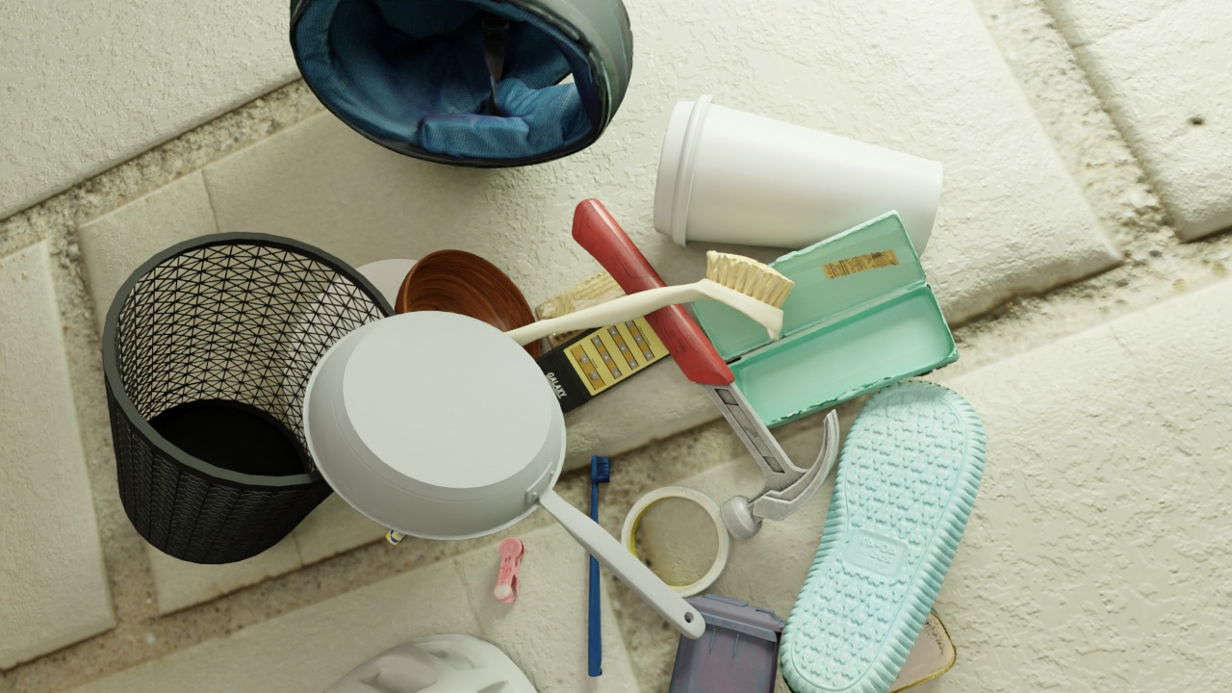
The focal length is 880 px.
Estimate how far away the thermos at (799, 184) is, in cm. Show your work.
Edge pixels: (659, 160), (932, 228)
True size across the view ≈ 23.9 cm
Apparent size = √((932 − 659)² + (228 − 160)²) = 281 px
Distance from the camera = focal length × true size ÷ apparent size = 880 × 23.9 ÷ 281 = 74.8 cm
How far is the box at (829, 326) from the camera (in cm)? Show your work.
Edge pixels: (719, 354), (923, 269)
True size across the view ≈ 18.4 cm
Apparent size = √((923 − 719)² + (354 − 269)²) = 221 px
Distance from the camera = focal length × true size ÷ apparent size = 880 × 18.4 ÷ 221 = 73.3 cm
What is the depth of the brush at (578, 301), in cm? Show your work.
Edge pixels: (545, 342), (625, 293)
True size across the view ≈ 8.7 cm
Apparent size = √((625 − 545)² + (342 − 293)²) = 94 px
Distance from the camera = focal length × true size ÷ apparent size = 880 × 8.7 ÷ 94 = 81.4 cm
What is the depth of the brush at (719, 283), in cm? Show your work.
Edge pixels: (506, 333), (782, 325)
True size across the view ≈ 22.5 cm
Apparent size = √((782 − 506)² + (333 − 325)²) = 276 px
Distance from the camera = focal length × true size ÷ apparent size = 880 × 22.5 ÷ 276 = 71.7 cm
